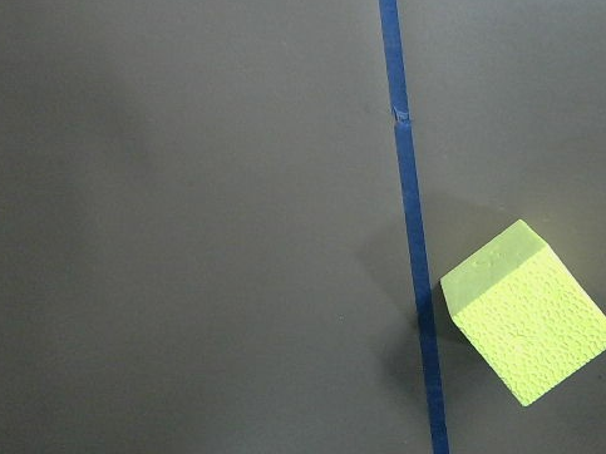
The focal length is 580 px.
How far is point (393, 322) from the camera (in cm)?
34.6
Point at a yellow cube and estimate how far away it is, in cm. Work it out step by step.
Pixel: (518, 304)
Opposite edges: (476, 252), (572, 371)
Size in the image = √((572 − 476)² + (371 − 252)²) = 153 px
Physical size ≈ 8.0 cm
Depth = focal length × physical size / size in the image = 580 × 8.0 / 153 = 30.3 cm
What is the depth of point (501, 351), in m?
0.28
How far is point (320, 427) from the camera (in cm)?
35.4
